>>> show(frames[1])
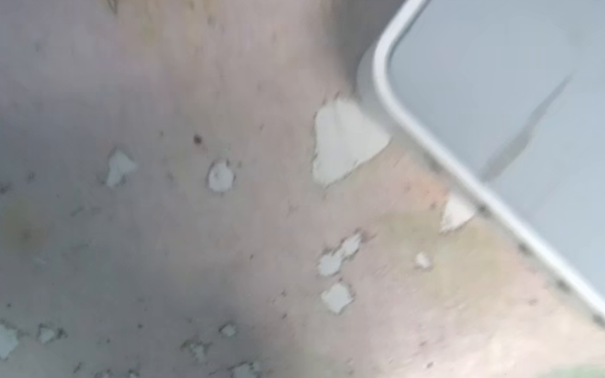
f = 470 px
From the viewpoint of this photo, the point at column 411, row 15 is 9.5 cm away.
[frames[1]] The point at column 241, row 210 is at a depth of 11.8 cm.
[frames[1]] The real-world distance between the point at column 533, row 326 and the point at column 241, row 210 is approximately 8.5 cm.
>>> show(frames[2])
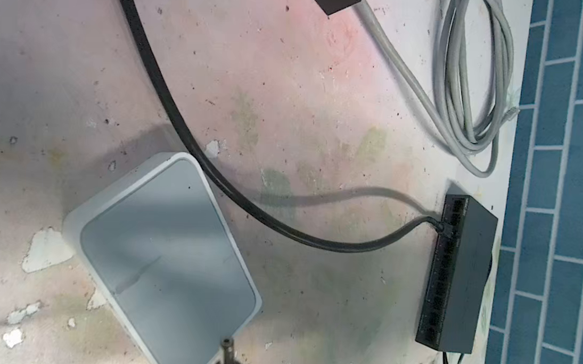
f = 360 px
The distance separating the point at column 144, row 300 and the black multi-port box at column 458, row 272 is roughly 36.7 cm.
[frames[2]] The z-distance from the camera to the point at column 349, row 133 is 30.6 cm.
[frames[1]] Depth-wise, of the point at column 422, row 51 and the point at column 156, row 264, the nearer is the point at column 422, row 51.
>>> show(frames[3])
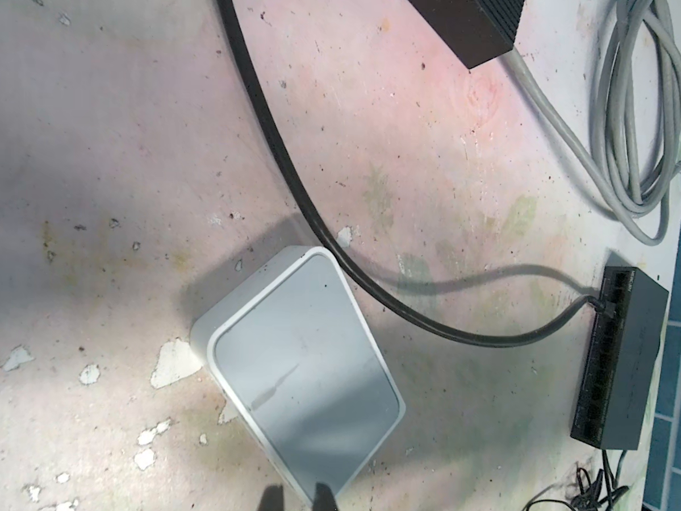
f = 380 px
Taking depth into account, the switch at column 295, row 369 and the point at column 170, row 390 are 5.3 cm apart.
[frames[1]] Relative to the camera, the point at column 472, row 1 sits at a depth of 9.5 cm.
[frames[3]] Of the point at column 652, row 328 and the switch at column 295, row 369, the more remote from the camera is the point at column 652, row 328.
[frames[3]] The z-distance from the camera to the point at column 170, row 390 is 14.8 cm.
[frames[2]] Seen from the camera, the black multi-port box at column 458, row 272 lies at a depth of 42.8 cm.
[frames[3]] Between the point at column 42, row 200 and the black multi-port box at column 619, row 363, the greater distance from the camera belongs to the black multi-port box at column 619, row 363.
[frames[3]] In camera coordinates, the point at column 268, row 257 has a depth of 17.4 cm.
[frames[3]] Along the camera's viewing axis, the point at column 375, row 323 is 22.0 cm out.
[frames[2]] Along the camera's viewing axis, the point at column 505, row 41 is 51.3 cm out.
